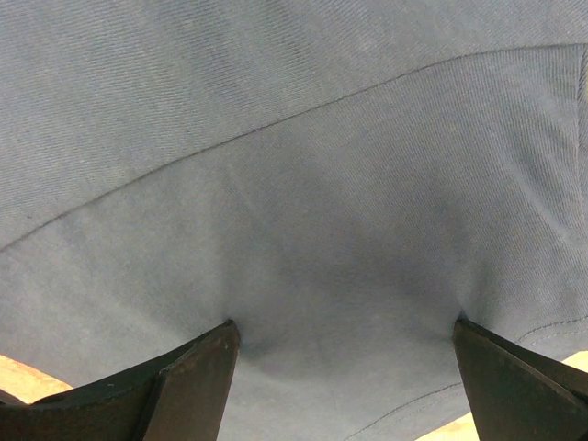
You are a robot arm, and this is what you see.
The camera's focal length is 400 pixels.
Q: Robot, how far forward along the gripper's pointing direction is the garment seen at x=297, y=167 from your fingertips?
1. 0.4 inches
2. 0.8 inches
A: 1. 0.4 inches
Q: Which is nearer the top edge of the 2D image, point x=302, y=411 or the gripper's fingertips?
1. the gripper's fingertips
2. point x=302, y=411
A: 1. the gripper's fingertips
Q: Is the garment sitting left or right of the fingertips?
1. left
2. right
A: 1. left
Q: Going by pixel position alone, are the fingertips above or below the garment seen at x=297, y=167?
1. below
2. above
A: 1. below
